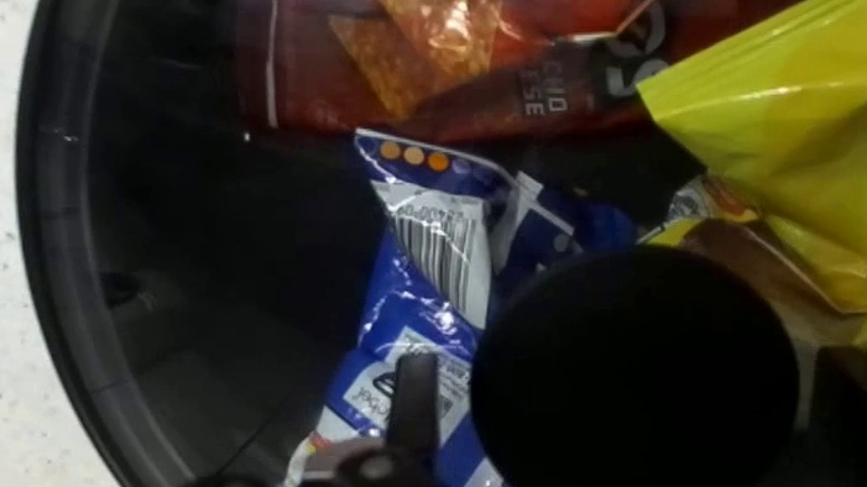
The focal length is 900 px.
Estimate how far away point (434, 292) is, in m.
0.240
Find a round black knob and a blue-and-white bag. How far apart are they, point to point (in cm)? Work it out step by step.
Round black knob: at (633, 389), depth ≈ 14.9 cm
Blue-and-white bag: at (435, 323), depth ≈ 24.1 cm
Difference in the image plane ≈ 3.6 cm
Depth difference = 24.1 - 14.9 = 9.2 cm
Straight-line distance = √(difference in the image plane² + depth difference²) = √(3.6² + 9.2²) = 9.9 cm
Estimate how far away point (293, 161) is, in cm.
26.7
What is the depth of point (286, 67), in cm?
23.2
